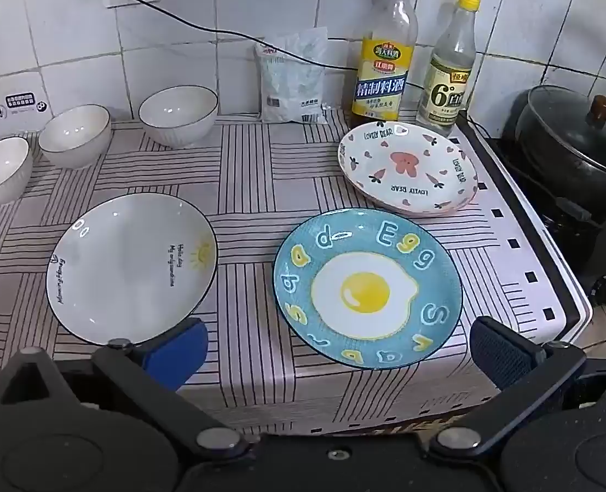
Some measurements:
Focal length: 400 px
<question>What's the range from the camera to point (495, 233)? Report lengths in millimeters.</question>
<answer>465 millimeters</answer>
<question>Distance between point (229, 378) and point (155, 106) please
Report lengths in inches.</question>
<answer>15.9 inches</answer>
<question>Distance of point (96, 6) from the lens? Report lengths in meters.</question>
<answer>0.424 meters</answer>
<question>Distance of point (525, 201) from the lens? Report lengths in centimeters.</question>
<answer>51.2 centimeters</answer>
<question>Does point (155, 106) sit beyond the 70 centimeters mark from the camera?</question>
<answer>no</answer>
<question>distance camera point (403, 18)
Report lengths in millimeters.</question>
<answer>456 millimeters</answer>
